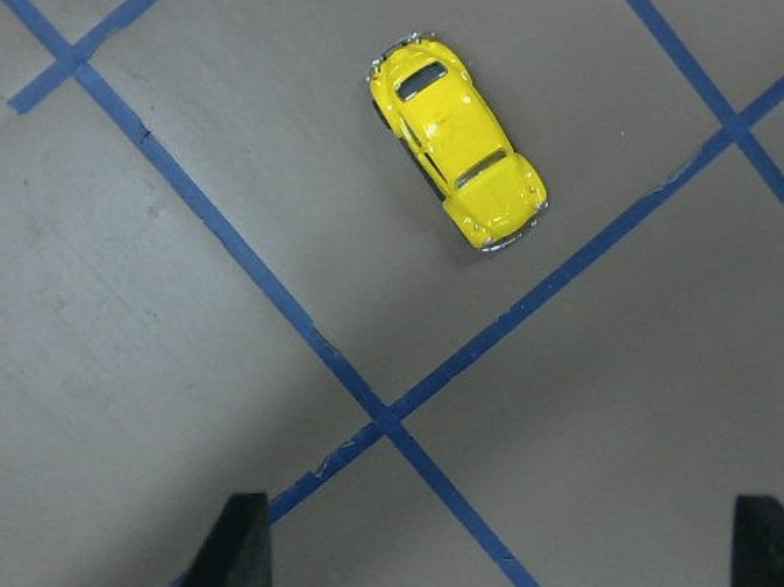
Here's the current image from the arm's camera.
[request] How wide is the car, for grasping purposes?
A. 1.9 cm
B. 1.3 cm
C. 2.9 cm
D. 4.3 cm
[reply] D.
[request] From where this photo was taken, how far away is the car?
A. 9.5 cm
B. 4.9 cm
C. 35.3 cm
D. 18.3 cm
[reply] C.
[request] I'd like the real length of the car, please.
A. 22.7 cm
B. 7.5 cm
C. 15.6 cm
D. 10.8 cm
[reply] D.
